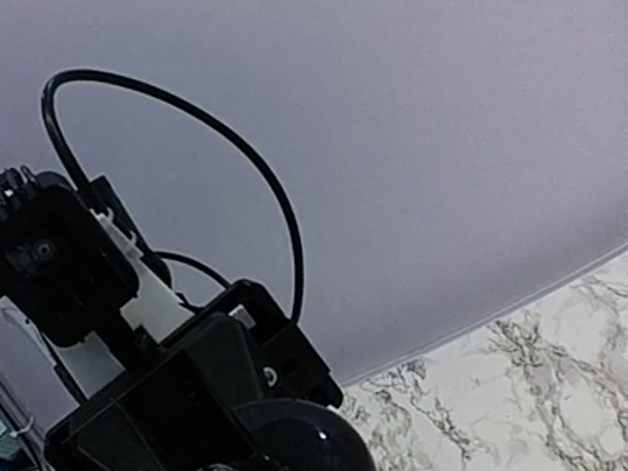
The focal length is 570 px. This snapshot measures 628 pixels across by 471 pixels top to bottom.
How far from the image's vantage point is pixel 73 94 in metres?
0.56

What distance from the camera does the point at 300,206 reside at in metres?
0.66

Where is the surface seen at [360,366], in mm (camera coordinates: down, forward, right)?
(176, 754, 65)

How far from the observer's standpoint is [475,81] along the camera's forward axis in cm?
65.8

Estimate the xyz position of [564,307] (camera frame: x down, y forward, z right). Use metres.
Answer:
(0.089, 0.660, 0.314)

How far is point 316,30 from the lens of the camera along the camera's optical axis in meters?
0.60

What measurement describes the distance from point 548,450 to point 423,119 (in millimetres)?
392

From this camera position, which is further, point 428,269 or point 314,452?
point 428,269

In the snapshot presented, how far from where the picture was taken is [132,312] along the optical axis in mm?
196

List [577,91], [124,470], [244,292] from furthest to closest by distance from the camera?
[577,91] > [244,292] > [124,470]

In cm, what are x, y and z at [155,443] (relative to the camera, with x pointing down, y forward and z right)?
(6.9, 17.3, -5.1)

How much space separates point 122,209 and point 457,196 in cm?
52.2

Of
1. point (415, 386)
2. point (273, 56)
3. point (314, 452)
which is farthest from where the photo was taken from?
point (415, 386)

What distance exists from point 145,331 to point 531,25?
63.9 centimetres

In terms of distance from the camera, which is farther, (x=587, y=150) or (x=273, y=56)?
(x=587, y=150)

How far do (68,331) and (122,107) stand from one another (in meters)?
0.47

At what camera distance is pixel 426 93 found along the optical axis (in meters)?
0.65

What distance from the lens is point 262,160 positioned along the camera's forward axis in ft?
1.97

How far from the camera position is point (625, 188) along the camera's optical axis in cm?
75.7

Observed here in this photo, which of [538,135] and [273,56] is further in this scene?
[538,135]

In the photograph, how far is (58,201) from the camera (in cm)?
14.6

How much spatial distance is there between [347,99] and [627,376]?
1.414 feet

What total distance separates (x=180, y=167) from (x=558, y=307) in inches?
19.19
